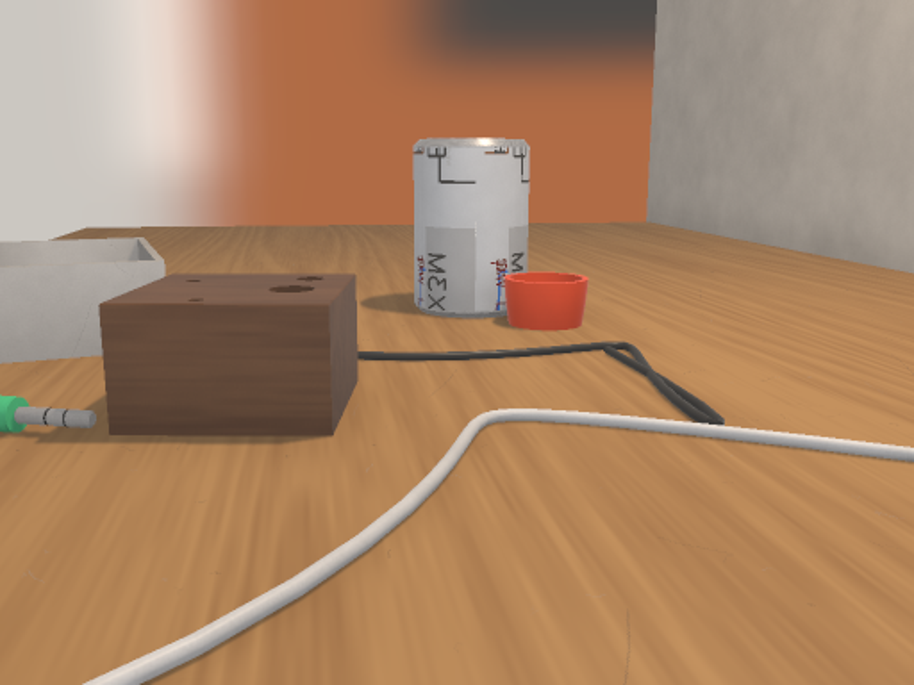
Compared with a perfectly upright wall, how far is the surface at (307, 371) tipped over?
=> roughly 0 degrees
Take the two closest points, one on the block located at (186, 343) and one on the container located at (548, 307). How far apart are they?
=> roughly 15cm
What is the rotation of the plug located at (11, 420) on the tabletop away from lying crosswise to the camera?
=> roughly 11 degrees
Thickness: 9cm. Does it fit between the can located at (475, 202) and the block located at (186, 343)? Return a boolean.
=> true
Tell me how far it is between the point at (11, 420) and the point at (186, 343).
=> roughly 7cm
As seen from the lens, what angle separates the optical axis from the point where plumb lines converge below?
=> roughly 78 degrees
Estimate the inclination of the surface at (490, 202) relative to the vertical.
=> roughly 0 degrees
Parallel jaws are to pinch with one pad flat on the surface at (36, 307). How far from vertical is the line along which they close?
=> roughly 90 degrees
